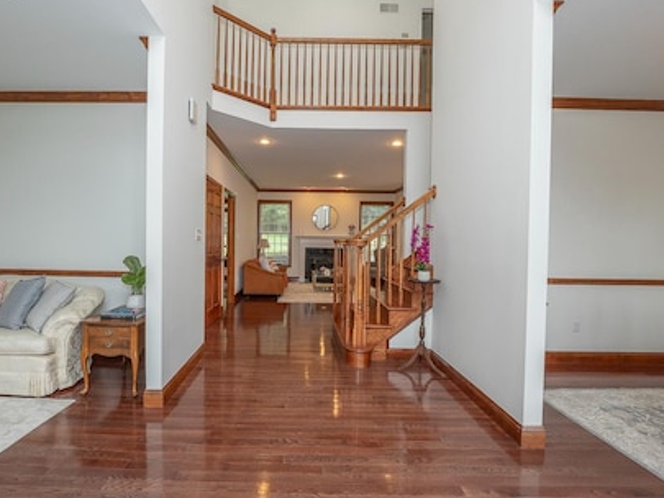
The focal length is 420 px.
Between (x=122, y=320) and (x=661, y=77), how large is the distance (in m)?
5.19

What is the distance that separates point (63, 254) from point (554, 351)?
5.39 metres

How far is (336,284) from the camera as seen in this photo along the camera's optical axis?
545cm

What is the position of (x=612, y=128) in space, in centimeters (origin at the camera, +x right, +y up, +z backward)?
(290, 127, -468)

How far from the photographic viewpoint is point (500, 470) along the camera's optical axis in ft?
7.76

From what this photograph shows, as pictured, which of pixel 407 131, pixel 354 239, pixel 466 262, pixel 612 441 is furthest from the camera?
pixel 407 131

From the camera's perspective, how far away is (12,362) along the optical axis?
302cm

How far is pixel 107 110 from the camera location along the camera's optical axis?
14.1ft

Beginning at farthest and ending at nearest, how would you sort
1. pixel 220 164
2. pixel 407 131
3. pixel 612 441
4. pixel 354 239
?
pixel 220 164, pixel 407 131, pixel 354 239, pixel 612 441

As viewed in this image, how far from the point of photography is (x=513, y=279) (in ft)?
9.34

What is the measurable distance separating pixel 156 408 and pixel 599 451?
289 cm

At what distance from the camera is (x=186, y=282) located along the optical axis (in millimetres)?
3663

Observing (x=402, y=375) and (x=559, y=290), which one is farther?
(x=559, y=290)

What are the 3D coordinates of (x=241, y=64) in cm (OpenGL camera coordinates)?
(-125, 249, -553)

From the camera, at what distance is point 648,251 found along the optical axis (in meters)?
4.77

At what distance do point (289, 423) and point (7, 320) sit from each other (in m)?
2.60

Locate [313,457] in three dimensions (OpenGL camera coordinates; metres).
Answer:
(-0.12, -1.19, -2.37)

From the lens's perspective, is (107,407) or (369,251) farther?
(369,251)

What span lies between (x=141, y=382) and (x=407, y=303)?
2808 mm

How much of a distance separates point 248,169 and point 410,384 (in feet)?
19.2

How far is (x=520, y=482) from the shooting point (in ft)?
7.43

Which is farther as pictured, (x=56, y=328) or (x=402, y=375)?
(x=402, y=375)

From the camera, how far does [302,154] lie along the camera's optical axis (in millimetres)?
6855
